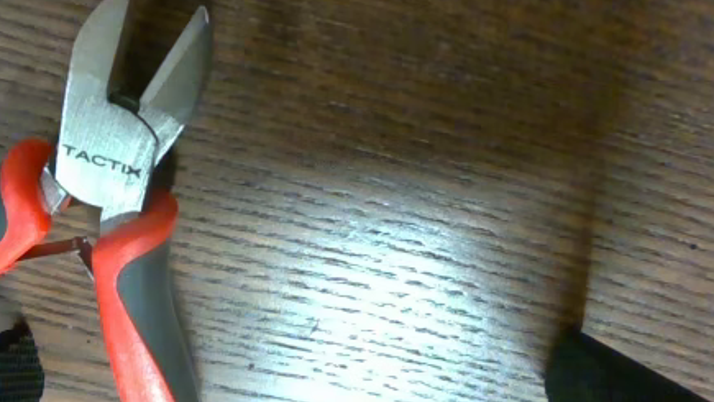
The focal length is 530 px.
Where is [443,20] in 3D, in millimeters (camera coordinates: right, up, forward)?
(12, 24, 72)

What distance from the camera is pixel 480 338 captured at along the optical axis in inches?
3.98

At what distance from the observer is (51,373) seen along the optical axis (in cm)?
9.6

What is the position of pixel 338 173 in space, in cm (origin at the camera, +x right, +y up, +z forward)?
(-0.3, 0.4, 8.2)

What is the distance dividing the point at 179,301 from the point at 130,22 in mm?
48

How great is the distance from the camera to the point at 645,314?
3.99 inches

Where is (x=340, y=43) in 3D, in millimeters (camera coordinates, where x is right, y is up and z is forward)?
(-2, 22, 72)

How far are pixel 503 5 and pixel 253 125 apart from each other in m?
0.038

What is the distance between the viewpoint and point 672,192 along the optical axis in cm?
8.9

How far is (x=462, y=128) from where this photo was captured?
0.080 meters

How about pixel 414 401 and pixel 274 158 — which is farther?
pixel 414 401

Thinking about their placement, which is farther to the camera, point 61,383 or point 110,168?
point 61,383

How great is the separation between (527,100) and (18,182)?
72 millimetres

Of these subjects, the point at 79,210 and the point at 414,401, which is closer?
the point at 79,210

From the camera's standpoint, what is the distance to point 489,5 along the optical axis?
72 millimetres

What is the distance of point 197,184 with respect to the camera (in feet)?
0.263

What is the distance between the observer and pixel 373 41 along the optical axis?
0.072 metres

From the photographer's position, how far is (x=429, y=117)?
79 mm

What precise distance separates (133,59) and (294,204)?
0.105 feet

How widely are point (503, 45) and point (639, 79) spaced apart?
0.021m
